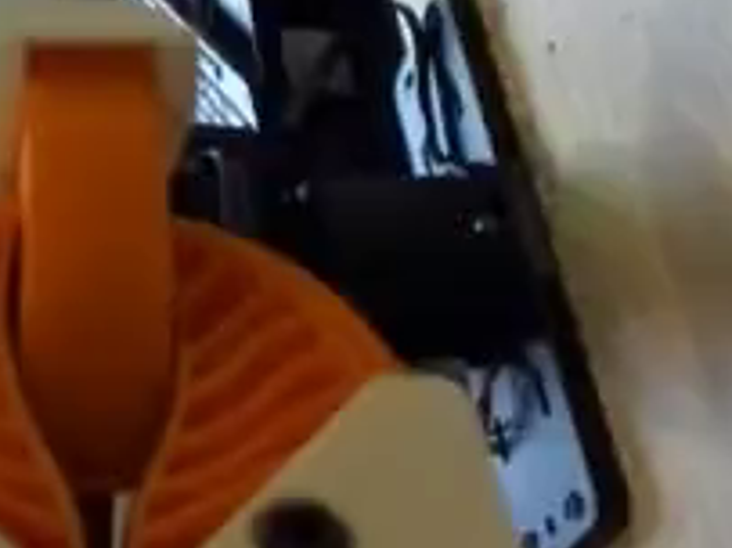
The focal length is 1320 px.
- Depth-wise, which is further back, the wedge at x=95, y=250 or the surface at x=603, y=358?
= surface at x=603, y=358
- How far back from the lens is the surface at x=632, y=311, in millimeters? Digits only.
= 396
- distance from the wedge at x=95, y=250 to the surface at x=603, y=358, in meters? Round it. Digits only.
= 0.29
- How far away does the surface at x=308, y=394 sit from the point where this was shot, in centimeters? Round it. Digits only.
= 14
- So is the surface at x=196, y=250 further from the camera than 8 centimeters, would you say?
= yes
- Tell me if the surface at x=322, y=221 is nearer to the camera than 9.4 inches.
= no
